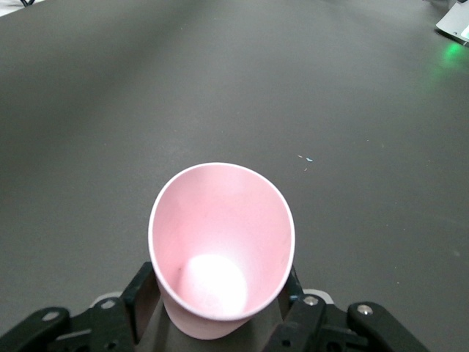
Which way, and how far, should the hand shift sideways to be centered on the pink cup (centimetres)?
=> I'd say 0.1 cm right.
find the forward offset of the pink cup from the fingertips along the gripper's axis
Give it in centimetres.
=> The pink cup: 1.9 cm.
